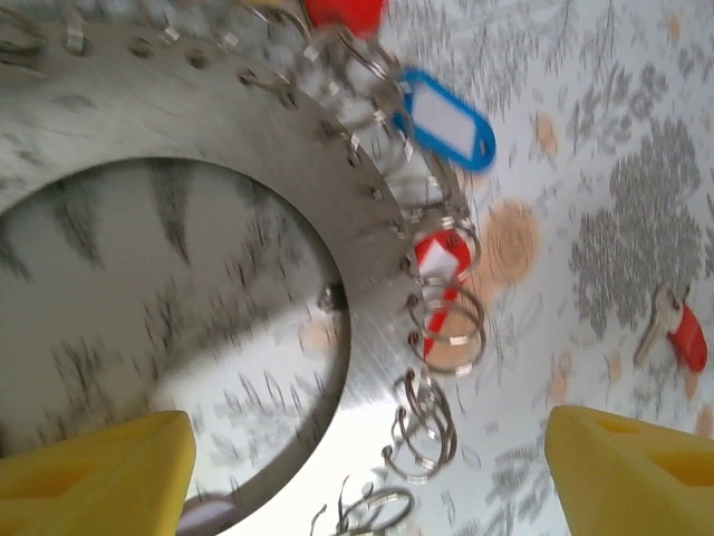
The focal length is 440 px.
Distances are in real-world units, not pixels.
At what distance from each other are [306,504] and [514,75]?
0.545 feet

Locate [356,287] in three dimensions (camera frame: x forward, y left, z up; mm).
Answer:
(127, 1, -5)

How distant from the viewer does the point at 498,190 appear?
0.16 meters

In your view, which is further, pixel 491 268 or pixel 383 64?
pixel 491 268

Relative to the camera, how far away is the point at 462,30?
15.2 cm

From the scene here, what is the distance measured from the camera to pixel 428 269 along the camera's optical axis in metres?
0.14

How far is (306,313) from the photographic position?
0.390 ft

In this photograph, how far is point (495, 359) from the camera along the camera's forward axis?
16.2 centimetres

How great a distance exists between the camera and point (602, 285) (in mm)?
204

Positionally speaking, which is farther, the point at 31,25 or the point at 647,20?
the point at 647,20

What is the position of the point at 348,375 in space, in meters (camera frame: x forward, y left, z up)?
(0.126, 0.004, -0.031)

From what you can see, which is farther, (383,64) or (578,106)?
(578,106)

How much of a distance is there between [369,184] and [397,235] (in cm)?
1.8

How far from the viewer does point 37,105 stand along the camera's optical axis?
8.6cm

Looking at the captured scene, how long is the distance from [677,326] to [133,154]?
0.28 meters

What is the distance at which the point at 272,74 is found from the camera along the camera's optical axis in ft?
0.36

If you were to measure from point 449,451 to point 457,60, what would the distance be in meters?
0.14
